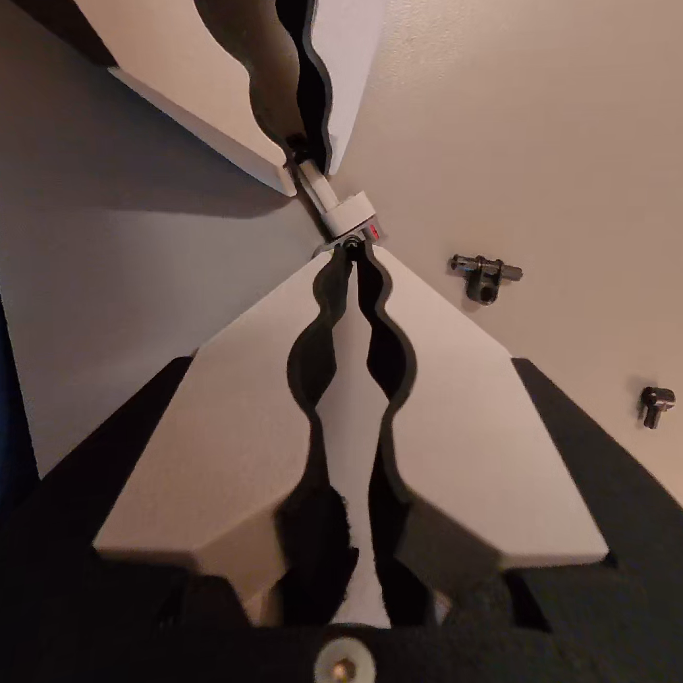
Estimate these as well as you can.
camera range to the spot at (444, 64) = 155 mm
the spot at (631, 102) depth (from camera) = 166 mm
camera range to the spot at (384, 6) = 108 mm
